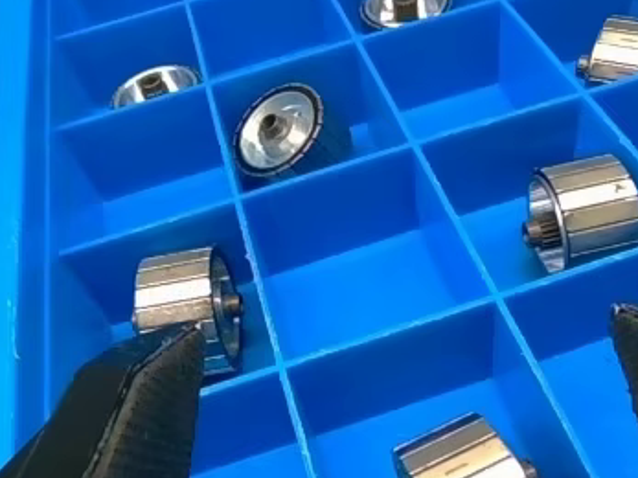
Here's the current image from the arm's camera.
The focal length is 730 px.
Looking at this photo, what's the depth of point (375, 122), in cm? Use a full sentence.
From where the picture was taken, point (375, 122) is about 24.0 cm away.
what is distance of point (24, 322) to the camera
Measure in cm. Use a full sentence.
Point (24, 322) is at a depth of 15.9 cm.
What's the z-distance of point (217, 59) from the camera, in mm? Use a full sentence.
In camera coordinates, point (217, 59) has a depth of 282 mm.
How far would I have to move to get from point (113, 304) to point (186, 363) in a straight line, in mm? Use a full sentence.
The distance of point (113, 304) from point (186, 363) is about 119 mm.
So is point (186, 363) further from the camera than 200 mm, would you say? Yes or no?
No
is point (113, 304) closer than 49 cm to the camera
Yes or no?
Yes
